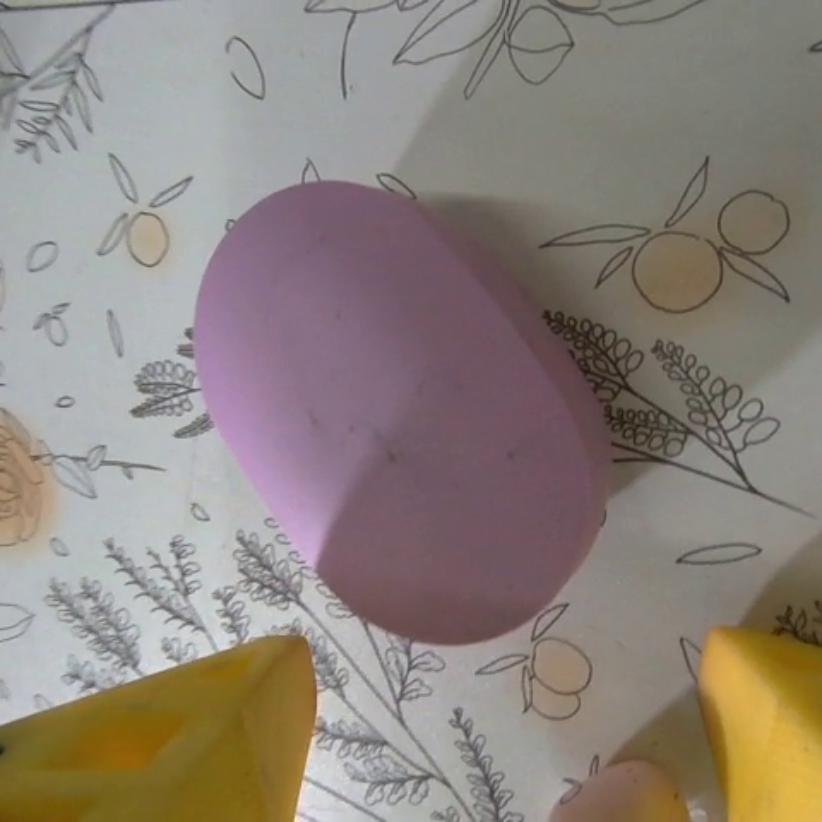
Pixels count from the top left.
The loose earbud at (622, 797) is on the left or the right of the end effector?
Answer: right
